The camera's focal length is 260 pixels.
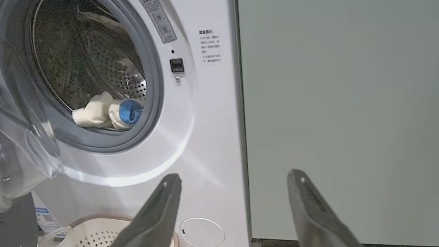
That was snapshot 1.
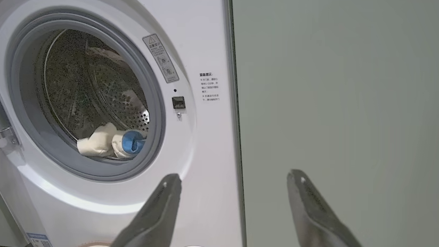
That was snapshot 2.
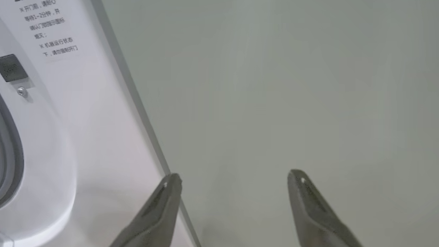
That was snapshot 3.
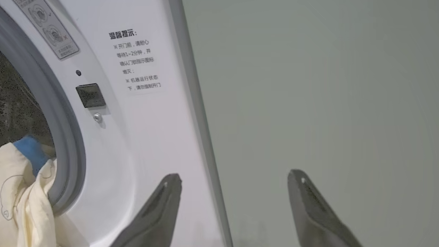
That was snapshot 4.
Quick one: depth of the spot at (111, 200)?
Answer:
33.1 cm
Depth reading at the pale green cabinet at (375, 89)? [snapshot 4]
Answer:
20.3 cm
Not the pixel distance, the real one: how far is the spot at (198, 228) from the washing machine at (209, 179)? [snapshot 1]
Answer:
15.9 cm
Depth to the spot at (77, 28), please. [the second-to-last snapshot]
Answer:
21.0 cm
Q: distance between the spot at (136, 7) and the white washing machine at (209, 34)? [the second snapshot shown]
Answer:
12.8 cm
